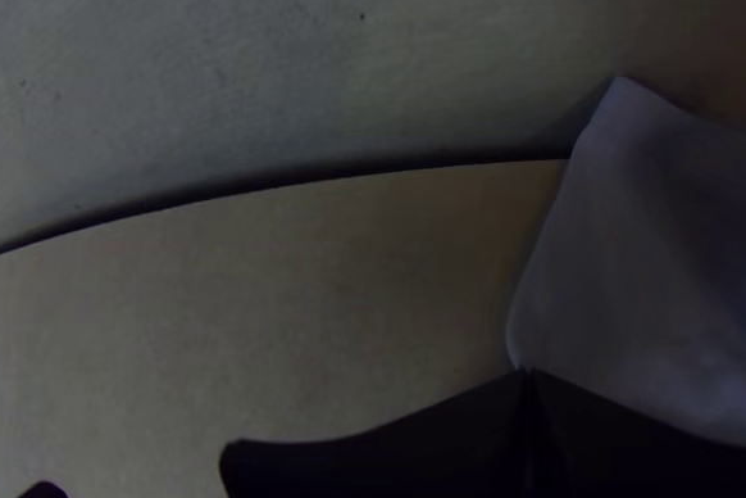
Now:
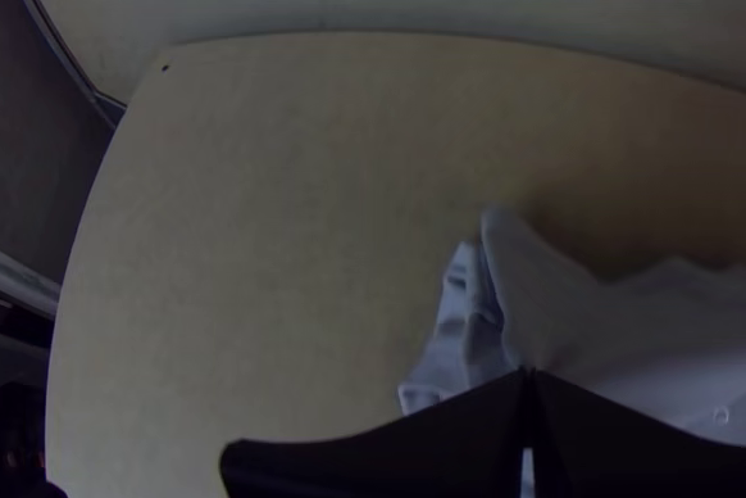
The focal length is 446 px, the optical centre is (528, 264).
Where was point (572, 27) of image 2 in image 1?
[427, 91]
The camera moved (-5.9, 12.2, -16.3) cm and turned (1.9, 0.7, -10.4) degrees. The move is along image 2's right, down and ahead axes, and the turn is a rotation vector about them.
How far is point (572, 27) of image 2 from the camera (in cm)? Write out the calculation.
In image 1: (427, 91)
Lens distortion: too large to triangulate
Depth by eye ≈ 30.5 cm
